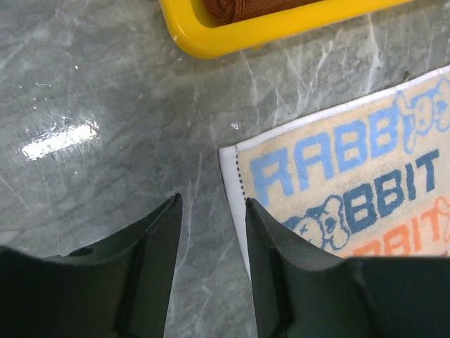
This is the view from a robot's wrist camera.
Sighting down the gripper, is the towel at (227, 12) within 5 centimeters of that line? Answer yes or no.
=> no
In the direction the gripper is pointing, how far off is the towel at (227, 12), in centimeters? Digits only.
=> 8.5
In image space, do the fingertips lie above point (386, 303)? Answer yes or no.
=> yes
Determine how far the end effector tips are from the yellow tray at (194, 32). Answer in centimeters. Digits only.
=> 8.5
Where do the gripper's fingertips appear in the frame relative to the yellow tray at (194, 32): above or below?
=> below
